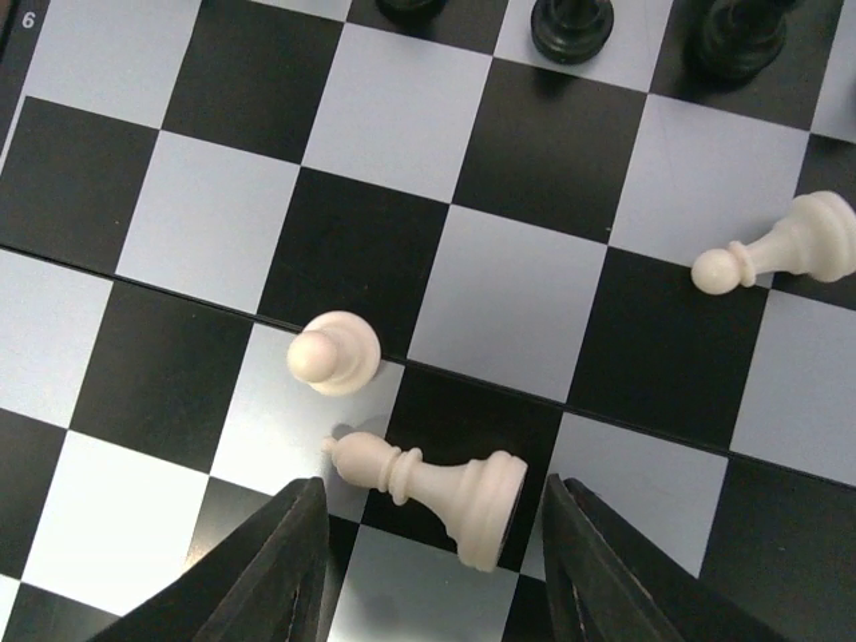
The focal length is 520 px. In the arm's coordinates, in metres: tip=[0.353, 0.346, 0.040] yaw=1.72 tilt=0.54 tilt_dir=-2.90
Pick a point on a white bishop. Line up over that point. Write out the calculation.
White bishop: pixel (435, 484)
Going straight down, the gripper lands at: (434, 509)
Offset right in the image ≈ 0.001 m
Offset up in the image ≈ 0.004 m
Image right, in the arm's axes = (cos(yaw), sin(yaw)) = (cos(1.72), sin(1.72)) = (-0.149, 0.989)
Image up, in the arm's axes = (-sin(yaw), cos(yaw)) = (-0.989, -0.149)
Move = offset right × image right + offset up × image up = 0.001 × (-0.149, 0.989) + 0.004 × (-0.989, -0.149) = (-0.004, 0.000) m
New position = tip + move = (0.353, 0.346) + (-0.004, 0.000) = (0.349, 0.346) m
Length of the move = √((-0.004)² + 0.000²) = 0.004 m
Already lined up (within 0.02 m)? 0.004 < 0.02, so yes
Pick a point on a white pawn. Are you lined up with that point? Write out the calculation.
White pawn: pixel (333, 353)
Going straight down, the gripper lands at: (434, 509)
Offset right in the image ≈ -0.014 m
Offset up in the image ≈ 0.027 m
Image right, in the arm's axes = (cos(yaw), sin(yaw)) = (cos(1.72), sin(1.72)) = (-0.149, 0.989)
Image up, in the arm's axes = (-sin(yaw), cos(yaw)) = (-0.989, -0.149)
Move = offset right × image right + offset up × image up = -0.014 × (-0.149, 0.989) + 0.027 × (-0.989, -0.149) = (-0.025, -0.018) m
New position = tip + move = (0.353, 0.346) + (-0.025, -0.018) = (0.328, 0.328) m
Length of the move = √((-0.025)² + (-0.018)²) = 0.031 m
Lined up (within 0.02 m)? 0.031 ≥ 0.02, so no
